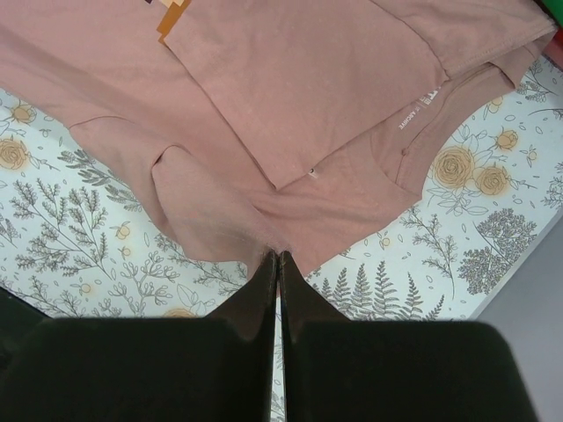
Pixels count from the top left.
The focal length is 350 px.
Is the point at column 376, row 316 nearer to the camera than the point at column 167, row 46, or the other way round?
the point at column 167, row 46
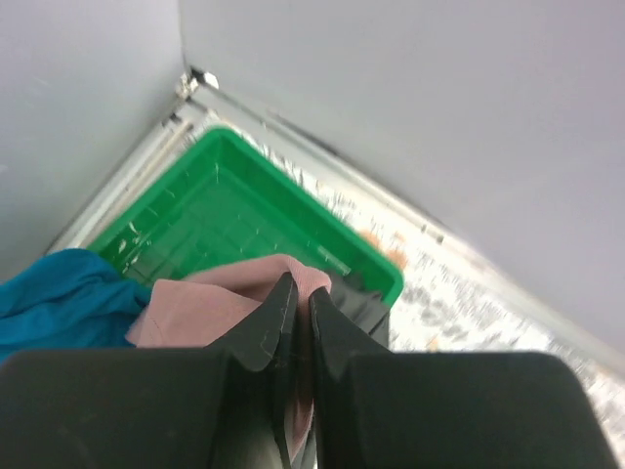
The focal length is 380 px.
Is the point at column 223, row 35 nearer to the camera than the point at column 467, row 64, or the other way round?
the point at column 467, row 64
